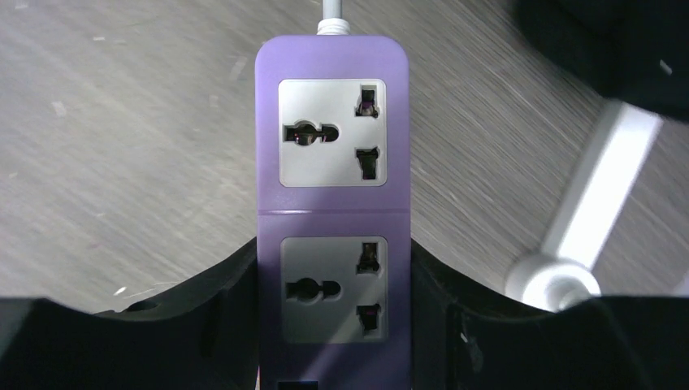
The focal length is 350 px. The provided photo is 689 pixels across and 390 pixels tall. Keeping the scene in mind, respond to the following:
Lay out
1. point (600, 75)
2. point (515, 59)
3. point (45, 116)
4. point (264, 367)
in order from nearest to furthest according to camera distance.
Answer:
1. point (264, 367)
2. point (600, 75)
3. point (45, 116)
4. point (515, 59)

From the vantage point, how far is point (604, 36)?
0.170 m

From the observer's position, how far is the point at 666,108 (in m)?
0.162

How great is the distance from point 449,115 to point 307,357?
7.72 inches

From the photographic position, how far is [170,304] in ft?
0.241

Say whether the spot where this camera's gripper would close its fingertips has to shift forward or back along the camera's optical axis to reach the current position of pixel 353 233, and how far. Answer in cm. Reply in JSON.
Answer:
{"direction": "back", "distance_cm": 3.9}

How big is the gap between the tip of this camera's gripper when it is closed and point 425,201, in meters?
0.124

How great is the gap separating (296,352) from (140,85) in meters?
0.201

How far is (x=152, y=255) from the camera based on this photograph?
238mm

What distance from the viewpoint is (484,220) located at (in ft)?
0.859

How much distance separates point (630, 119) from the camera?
0.801ft

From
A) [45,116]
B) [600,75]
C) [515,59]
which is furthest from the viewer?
[515,59]

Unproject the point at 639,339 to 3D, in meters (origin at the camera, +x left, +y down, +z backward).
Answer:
(-0.027, 0.012, -0.031)

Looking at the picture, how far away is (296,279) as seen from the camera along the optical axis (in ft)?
0.360

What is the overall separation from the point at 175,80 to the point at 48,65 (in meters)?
0.076

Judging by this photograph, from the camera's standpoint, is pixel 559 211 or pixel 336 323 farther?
pixel 559 211

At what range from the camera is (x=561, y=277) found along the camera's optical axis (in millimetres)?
243

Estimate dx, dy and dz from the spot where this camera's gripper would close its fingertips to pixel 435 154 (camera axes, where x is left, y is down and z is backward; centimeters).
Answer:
(-7.1, -5.0, -10.1)

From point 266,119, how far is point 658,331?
0.100 m

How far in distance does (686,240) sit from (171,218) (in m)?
0.402

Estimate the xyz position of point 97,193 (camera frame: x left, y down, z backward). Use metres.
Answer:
(0.160, -0.004, -0.229)

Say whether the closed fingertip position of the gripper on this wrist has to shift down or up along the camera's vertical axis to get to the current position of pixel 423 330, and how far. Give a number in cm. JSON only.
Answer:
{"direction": "down", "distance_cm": 1.8}

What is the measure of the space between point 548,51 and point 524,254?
0.478 feet

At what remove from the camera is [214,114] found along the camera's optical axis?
230mm

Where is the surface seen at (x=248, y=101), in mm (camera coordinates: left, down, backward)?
(61, -65, -231)

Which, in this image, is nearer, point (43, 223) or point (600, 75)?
point (600, 75)

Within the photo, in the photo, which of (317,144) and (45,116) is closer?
(317,144)
